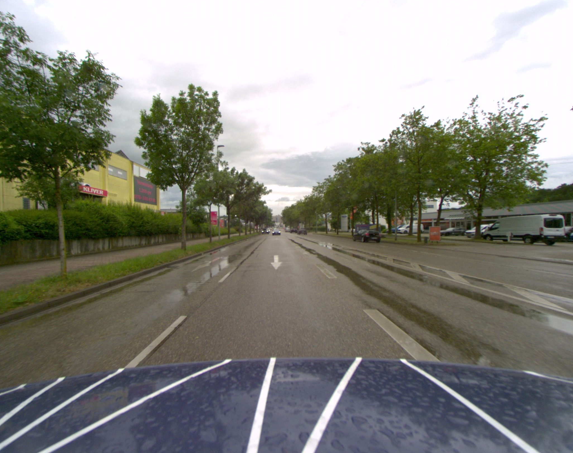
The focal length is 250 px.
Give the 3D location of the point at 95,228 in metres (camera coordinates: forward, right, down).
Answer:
(14.92, -11.80, 0.11)

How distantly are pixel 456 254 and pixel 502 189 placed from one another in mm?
13491

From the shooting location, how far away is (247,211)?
47.6 m

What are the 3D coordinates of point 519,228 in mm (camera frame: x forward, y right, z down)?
(23306, 20228, 210)

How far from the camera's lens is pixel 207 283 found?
26.1ft

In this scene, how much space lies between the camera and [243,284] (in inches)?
303

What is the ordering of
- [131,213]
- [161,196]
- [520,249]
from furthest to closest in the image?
[161,196], [131,213], [520,249]

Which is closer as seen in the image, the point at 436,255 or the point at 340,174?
the point at 436,255

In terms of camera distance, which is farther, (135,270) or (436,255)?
(436,255)

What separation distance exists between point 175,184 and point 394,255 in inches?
539

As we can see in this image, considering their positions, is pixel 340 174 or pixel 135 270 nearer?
pixel 135 270

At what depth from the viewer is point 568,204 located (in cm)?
3074

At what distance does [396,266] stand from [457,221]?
1806 inches

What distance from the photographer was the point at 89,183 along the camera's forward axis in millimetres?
28447

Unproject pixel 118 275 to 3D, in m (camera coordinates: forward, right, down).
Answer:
(8.29, -5.76, 1.65)

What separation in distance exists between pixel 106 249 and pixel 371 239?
22165 millimetres

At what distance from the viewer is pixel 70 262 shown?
1166 cm

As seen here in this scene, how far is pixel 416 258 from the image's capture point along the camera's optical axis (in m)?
13.1

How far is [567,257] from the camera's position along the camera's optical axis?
44.0ft

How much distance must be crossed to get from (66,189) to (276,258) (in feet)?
42.2

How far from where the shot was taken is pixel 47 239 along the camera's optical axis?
12.0 metres

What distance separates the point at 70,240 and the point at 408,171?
2437 centimetres

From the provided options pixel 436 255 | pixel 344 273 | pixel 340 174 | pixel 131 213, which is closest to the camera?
pixel 344 273
